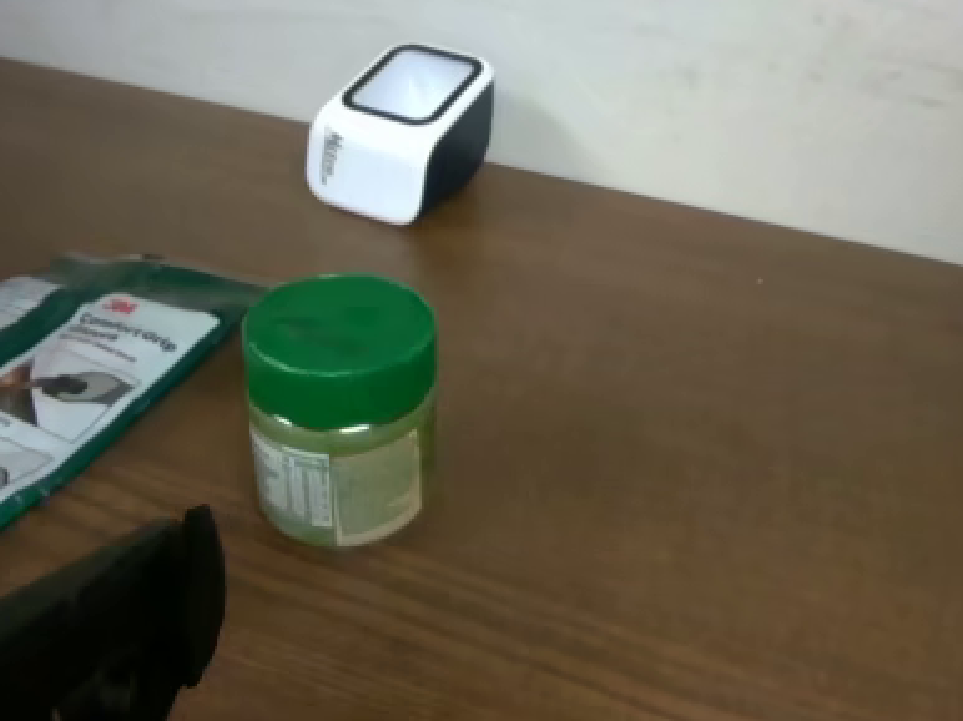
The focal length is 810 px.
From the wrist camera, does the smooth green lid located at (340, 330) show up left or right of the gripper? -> Left
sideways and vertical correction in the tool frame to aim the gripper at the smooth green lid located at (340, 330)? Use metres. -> Left 0.091 metres and down 0.063 metres
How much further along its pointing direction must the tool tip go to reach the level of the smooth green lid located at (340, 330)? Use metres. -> ~0.174 metres
